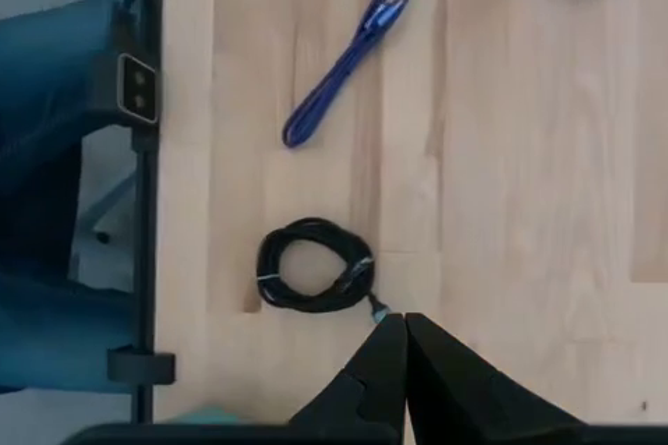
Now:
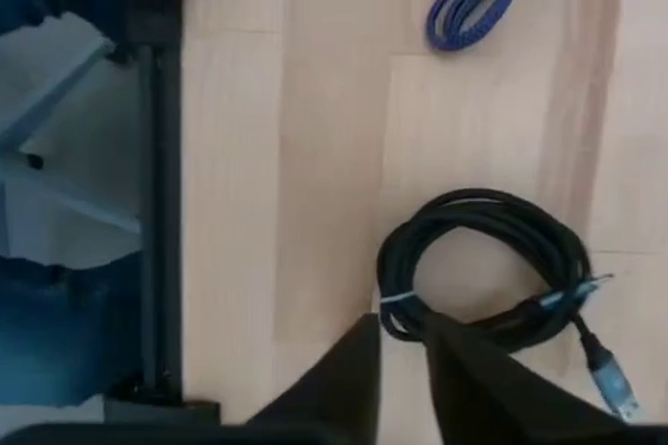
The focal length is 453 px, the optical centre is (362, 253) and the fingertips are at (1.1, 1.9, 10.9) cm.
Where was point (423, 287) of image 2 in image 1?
[285, 275]
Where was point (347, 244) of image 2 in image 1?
[244, 253]
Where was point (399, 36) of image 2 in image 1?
[269, 142]
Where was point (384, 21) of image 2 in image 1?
[261, 134]
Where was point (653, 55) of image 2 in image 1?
[403, 142]
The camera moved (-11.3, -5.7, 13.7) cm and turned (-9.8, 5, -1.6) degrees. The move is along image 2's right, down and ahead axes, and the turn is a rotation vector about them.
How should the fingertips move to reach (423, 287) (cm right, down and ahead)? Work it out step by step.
Match in image 1: (285, 275)
Lens distortion: small
With the camera's turn undone = (285, 275) rotated by (9.8, -5, 1.6) degrees = (243, 194)
Disparity in x = 243 − 423 = -180 px
Pixels from centre = 243 − 362 = -119 px
Depth = (focal length × move right − pixels from centre × move ahead) ÷ disparity = (453 × (-11.3) − (-119) × 13.7) ÷ (-180) = (-5118.9 − (-1630.3)) ÷ (-180) = -3488.6 ÷ (-180) = 19.4 cm
Right of the camera = (x − centre x) × depth ÷ focal length = (423 − 362) × 19.4 ÷ 453 = 2.6 cm
Down from the camera = (y − centre y) × depth ÷ focal length = (287 − 253) × 19.4 ÷ 453 = 1.5 cm
From the fingertips = (right, down, depth) − fingertips = (2.6, 1.5, 19.4) − (1.1, 1.9, 10.9) = (1.5, -0.4, 8.5) cm
Between the fingers? no
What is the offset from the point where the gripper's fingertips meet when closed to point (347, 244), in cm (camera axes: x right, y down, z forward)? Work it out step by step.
Match in image 1: (244, 253)
Lens distortion: small
With the camera's turn undone = (244, 253) rotated by (9.8, -5, 1.6) degrees = (200, 170)
Disparity in x = 200 − 347 = -147 px
Pixels from centre = 200 − 362 = -162 px
Depth = (focal length × move right − pixels from centre × move ahead) ÷ disparity = (453 × (-11.3) − (-162) × 13.7) ÷ (-147) = (-5118.9 − (-2219.4)) ÷ (-147) = -2899.5 ÷ (-147) = 19.7 cm
Right of the camera = (x − centre x) × depth ÷ focal length = (347 − 362) × 19.7 ÷ 453 = -0.7 cm
Down from the camera = (y − centre y) × depth ÷ focal length = (244 − 253) × 19.7 ÷ 453 = -0.4 cm
From the fingertips = (right, down, depth) − fingertips = (-0.7, -0.4, 19.7) − (1.1, 1.9, 10.9) = (-1.8, -2.3, 8.8) cm
Between the fingers? no
